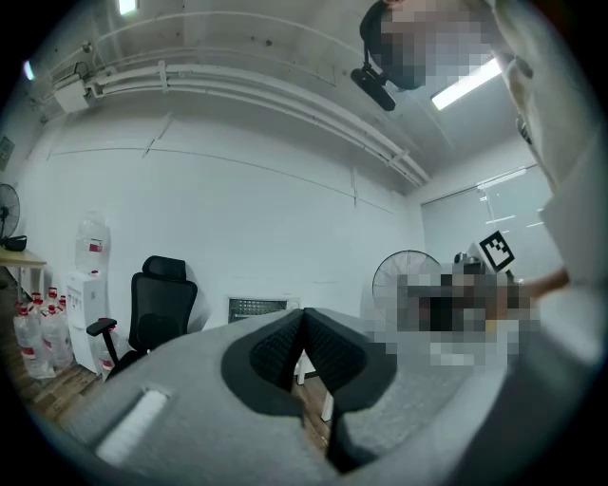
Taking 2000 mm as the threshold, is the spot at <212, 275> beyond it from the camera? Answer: No.
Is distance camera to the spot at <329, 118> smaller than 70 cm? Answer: No.
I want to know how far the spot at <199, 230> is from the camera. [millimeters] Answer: ~1053 mm.
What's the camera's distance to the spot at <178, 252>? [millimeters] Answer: ~957 mm.
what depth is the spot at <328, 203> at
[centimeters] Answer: ~161.8 cm.
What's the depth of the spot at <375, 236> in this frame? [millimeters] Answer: ~1863 mm.
